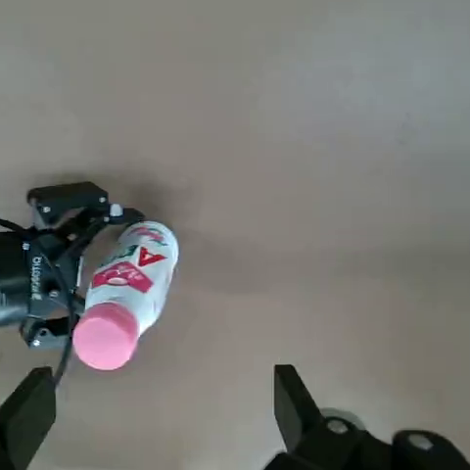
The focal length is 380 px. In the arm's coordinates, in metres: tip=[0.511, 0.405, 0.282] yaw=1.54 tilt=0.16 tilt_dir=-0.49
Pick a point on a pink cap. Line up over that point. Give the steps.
Pink cap: at (107, 340)
Where the gripper would land: (199, 222)
Offset right in the image ~ -0.048 m
Offset up in the image ~ -0.030 m
Image right, in the arm's axes = (cos(yaw), sin(yaw)) = (cos(1.54), sin(1.54)) = (0.031, 1.000)
Image up, in the arm's axes = (-sin(yaw), cos(yaw)) = (-1.000, 0.031)
Move = offset right * image right + offset up * image up = -0.048 * (0.031, 1.000) + (-0.030) * (-1.000, 0.031) = (0.029, -0.049) m
Goal = tip + move = (0.511, 0.405) + (0.029, -0.049) = (0.540, 0.356) m
Distance to move = sqrt(0.029**2 + (-0.049)**2) = 0.057 m
Lined up already (within 0.02 m)? 0.057 >= 0.02, so no
